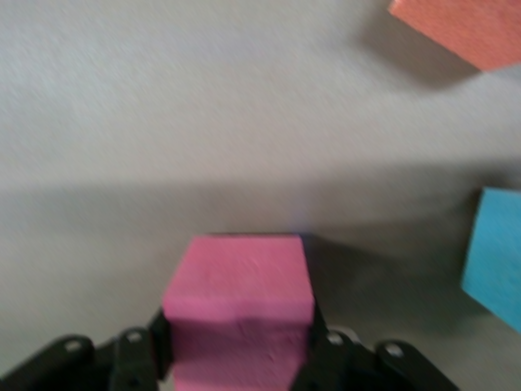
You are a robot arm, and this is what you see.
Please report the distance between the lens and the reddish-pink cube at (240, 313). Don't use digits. Twelve centimetres
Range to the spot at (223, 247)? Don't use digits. Sixteen centimetres
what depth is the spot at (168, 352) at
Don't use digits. Thirteen centimetres
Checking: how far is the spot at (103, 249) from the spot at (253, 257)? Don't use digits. Ten centimetres
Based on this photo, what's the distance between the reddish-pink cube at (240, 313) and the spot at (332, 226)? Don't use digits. Eight centimetres
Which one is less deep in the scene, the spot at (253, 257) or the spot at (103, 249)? The spot at (253, 257)
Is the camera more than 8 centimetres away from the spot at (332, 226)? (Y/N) Y
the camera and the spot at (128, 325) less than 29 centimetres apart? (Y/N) Y
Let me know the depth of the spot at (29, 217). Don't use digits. Nineteen centimetres
